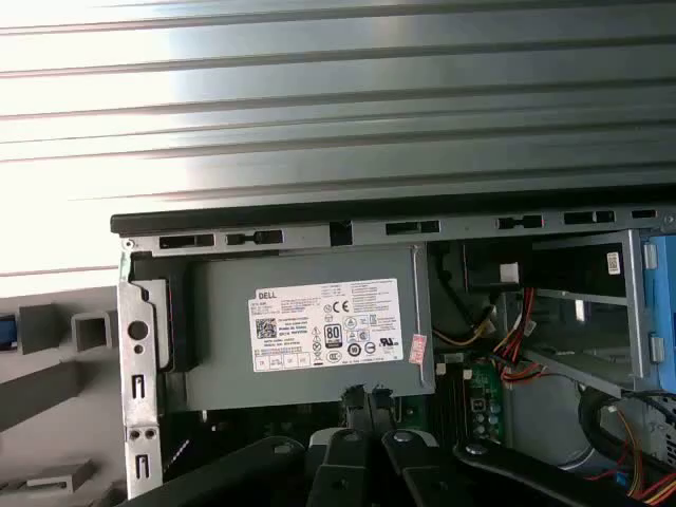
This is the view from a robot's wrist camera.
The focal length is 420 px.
<question>what's the gap in depth from the spot at pixel (640, 363) to the spot at pixel (144, 72)
Answer in m. Reply in plain English.</question>
<answer>Estimated 0.162 metres.</answer>
<question>what's the gap in depth from the spot at pixel (305, 386) to the spot at pixel (51, 75)
Answer in m. Reply in plain English.</question>
<answer>Estimated 0.158 metres.</answer>
<question>what's the gap in depth from the spot at pixel (417, 282) to the spot at pixel (646, 149)
Answer in m. Reply in plain English.</question>
<answer>Estimated 0.167 metres.</answer>
<question>What's the distance from my viewpoint to the spot at pixel (292, 476) (m)? Reply in plain English.</question>
<answer>0.104 metres.</answer>
<question>Tell me the distance between the spot at pixel (292, 476) and the spot at pixel (417, 282). Answer in m. Reply in plain English.</question>
<answer>0.132 metres</answer>
<question>How far does the spot at pixel (51, 75) sit from the spot at pixel (305, 386) (m)? Reply in plain English.</question>
<answer>0.370 metres or so.</answer>
